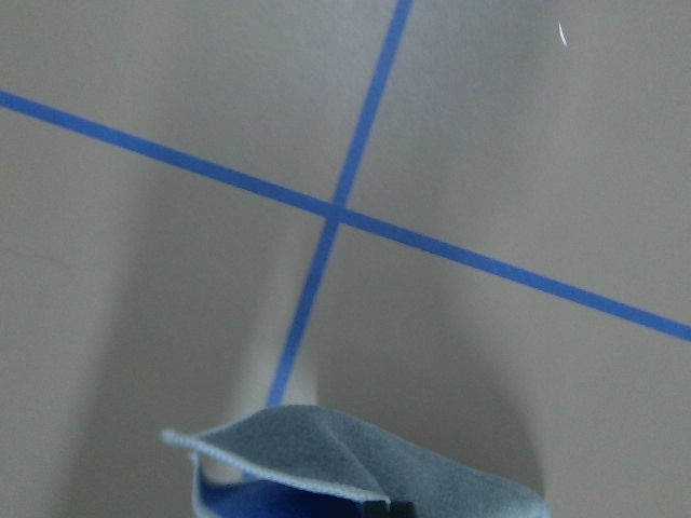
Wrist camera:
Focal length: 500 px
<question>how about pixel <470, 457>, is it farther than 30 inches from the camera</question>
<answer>Nope.</answer>
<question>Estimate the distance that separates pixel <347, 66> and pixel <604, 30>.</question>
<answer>Pixel <604, 30> lies at a distance from pixel <347, 66> of about 7.0 inches.</answer>
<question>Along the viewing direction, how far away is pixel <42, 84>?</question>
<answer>In camera coordinates, pixel <42, 84> has a depth of 12.9 inches.</answer>
